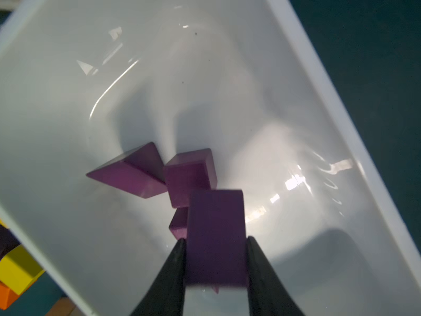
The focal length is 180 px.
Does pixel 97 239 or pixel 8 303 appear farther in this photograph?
pixel 8 303

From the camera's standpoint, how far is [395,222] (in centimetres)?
7.1

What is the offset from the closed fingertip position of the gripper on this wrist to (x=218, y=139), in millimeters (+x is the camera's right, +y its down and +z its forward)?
(5, -60, 38)

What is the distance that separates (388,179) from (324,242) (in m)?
0.063

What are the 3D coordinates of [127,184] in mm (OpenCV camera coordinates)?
(-57, 17, 124)

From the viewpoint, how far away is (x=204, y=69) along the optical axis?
0.123 m

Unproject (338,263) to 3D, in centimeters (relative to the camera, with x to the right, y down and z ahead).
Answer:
(9.7, 7.4, 13.6)

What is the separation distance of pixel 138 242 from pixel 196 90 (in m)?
0.124

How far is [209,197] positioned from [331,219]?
0.107 metres

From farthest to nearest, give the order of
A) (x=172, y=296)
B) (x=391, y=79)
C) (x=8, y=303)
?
(x=8, y=303) → (x=391, y=79) → (x=172, y=296)

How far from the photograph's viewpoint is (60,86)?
0.107 meters

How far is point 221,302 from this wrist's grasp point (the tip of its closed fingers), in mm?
108

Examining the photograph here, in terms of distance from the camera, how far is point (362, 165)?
6.6 cm

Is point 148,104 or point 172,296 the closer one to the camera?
point 172,296

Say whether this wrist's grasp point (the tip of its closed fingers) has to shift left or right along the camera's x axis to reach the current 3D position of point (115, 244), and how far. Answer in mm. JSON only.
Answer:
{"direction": "left", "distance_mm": 72}

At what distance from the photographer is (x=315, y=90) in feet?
0.207

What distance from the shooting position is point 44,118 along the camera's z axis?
0.364 ft

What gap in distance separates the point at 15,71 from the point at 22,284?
179 mm

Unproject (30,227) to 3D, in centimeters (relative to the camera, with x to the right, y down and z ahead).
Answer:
(-9.7, 3.5, 9.9)

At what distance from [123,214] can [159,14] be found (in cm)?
13.8

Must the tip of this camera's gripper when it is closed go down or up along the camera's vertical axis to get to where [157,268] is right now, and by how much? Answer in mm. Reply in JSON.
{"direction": "down", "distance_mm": 39}

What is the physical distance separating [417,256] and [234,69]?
127 millimetres

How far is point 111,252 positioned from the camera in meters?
0.129

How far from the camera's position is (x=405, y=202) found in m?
0.130

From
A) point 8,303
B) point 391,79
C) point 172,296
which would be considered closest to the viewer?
point 172,296

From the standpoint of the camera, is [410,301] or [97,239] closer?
[410,301]

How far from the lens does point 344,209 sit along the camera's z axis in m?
0.118
